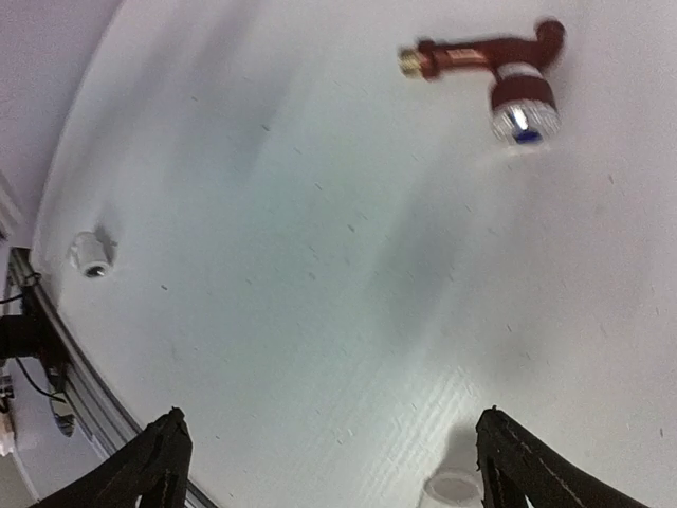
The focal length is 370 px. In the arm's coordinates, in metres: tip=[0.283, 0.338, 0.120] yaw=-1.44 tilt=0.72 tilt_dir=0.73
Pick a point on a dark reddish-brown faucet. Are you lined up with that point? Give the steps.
Dark reddish-brown faucet: pixel (515, 60)
Spot straight below the gripper: (426, 362)
Offset right in the picture: about 0.067 m
Offset up in the picture: about 0.165 m
Picture right, in the arm's axes = (cos(yaw), sin(yaw)) = (cos(-1.44), sin(-1.44)) = (0.130, -0.991)
Picture up, in the arm's axes = (-sin(yaw), cos(yaw)) = (0.991, 0.130)
Move = offset right * picture right + offset up * picture up = 0.067 * (0.130, -0.991) + 0.165 * (0.991, 0.130) = (0.172, -0.045) m
Target = tip + move = (0.283, 0.338) + (0.172, -0.045) = (0.455, 0.293) m
Distance to move = sqrt(0.172^2 + (-0.045)^2) = 0.178 m
Lined up (within 0.02 m)? 0.178 >= 0.02, so no
